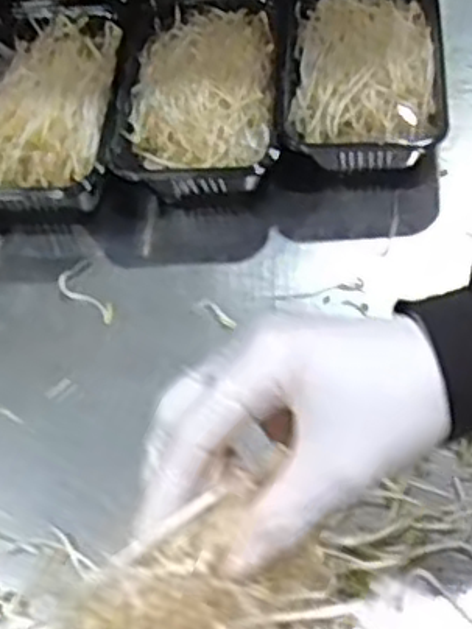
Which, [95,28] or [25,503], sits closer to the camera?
[25,503]

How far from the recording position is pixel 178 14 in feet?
2.36

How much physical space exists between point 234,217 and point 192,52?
0.13 meters

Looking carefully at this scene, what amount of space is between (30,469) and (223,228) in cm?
21.4

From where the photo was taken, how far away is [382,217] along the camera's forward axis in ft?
2.21

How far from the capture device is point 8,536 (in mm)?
616

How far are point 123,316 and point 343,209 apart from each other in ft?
0.58

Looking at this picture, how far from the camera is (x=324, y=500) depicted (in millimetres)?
337

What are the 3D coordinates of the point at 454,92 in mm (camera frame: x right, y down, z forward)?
(176, -179, 708)

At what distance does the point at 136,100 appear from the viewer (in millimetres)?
684

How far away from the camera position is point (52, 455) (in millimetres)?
633

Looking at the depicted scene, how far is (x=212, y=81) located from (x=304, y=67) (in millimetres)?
72

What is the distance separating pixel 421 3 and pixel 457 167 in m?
0.14

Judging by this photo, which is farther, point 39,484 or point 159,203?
point 159,203

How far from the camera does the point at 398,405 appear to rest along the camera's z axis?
0.34 meters

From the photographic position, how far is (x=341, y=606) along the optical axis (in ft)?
1.82

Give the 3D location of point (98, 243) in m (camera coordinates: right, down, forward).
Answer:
(-0.102, -0.056, 0.704)

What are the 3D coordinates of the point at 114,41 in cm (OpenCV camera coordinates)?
(-9.8, -22.0, 72.2)

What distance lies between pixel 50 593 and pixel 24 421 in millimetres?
116

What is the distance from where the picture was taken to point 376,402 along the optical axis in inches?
13.25
